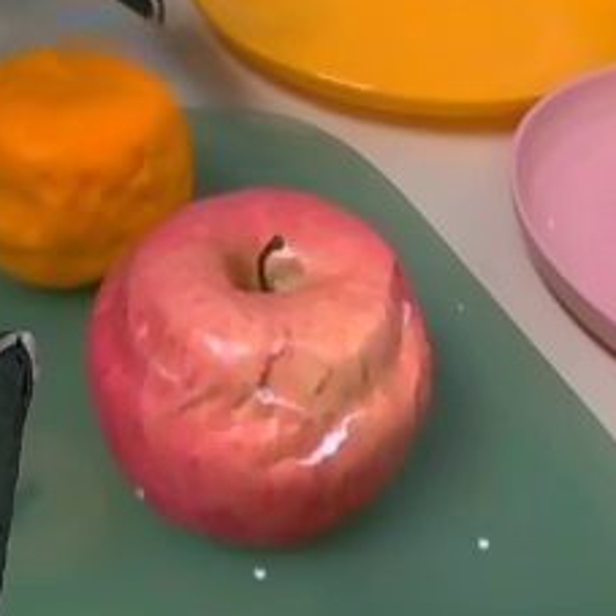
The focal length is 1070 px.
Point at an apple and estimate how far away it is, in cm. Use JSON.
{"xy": [259, 354], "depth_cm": 21.5}
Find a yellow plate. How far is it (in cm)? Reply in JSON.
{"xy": [411, 1], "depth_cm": 47.7}
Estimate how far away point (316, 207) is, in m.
0.249
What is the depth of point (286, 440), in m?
0.218
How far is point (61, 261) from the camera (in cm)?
28.8
